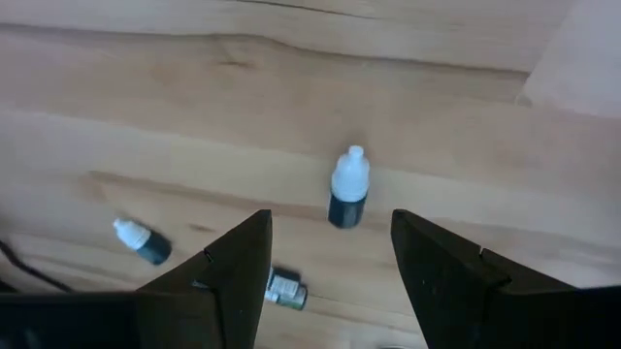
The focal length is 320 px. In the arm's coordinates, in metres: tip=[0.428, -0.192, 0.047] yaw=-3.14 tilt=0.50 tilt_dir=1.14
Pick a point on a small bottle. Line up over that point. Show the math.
Small bottle: pixel (350, 174)
Going straight down, the gripper lands at: (354, 150)
Error right in the picture ≈ 0.000 m
Error up in the picture ≈ -0.011 m
Picture right, in the arm's axes = (cos(yaw), sin(yaw)) = (cos(-3.14), sin(-3.14)) = (-1.000, -0.002)
Picture up, in the arm's axes = (-sin(yaw), cos(yaw)) = (0.002, -1.000)
Move = error right × picture right + error up × picture up = 0.000 × (-1.000, -0.002) + (-0.011) × (0.002, -1.000) = (0.000, 0.011) m
Target = tip + move = (0.428, -0.192) + (0.000, 0.011) = (0.428, -0.181) m
Distance to move = √(0.000² + 0.011²) = 0.011 m
Lined up before moving (within 0.02 m)? 0.011 < 0.02, so yes
